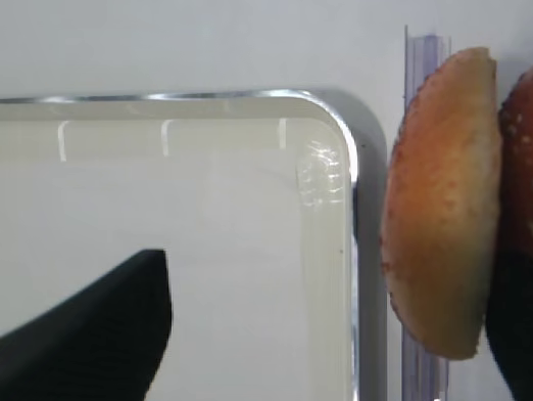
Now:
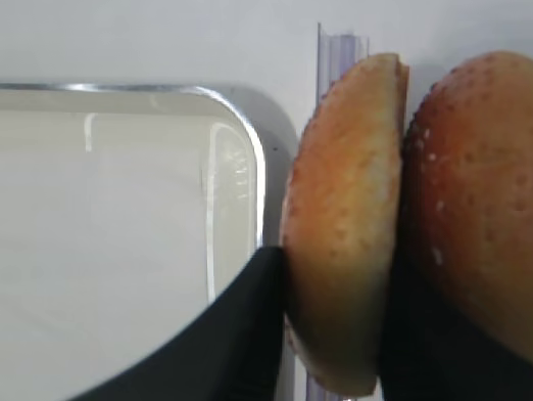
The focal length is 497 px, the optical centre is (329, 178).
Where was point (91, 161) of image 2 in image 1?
[199, 161]
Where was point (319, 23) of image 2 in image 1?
[406, 25]
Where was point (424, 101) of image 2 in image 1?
[513, 90]
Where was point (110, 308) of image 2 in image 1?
[218, 292]
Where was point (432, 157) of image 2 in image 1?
[526, 139]
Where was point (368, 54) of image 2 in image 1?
[455, 51]
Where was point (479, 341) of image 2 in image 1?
on the gripper
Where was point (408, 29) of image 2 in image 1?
[490, 25]
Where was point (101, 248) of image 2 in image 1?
[209, 238]
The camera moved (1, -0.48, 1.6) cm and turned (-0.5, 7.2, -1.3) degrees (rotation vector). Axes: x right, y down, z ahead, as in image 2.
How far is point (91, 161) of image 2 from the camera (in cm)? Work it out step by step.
Same point in image 1: (199, 161)
Lens distortion: small
Corrected for the turn = (199, 161) rotated by (0.5, -7.2, 1.3) degrees = (130, 152)
Shift in x = 130 − 91 = 39 px
Pixels from centre = 130 − 329 = -199 px
Depth = (focal length × move right − pixels from centre × move ahead) / shift = (497 × 1 − (-199) × 1.6) / 39 = (497 − (-318.4)) / 39 = 815.4 / 39 = 20.9 cm
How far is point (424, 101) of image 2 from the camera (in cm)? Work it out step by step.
Same point in image 1: (513, 90)
Lens distortion: small
Corrected for the turn = (513, 90) rotated by (0.5, -7.2, 1.3) degrees = (447, 92)
Shift in x = 447 − 424 = 23 px
Pixels from centre = 447 − 329 = 118 px
Depth = (focal length × move right − pixels from centre × move ahead) / shift = (497 × 1 − 118 × 1.6) / 23 = (497 − 188.8) / 23 = 308.2 / 23 = 13.4 cm
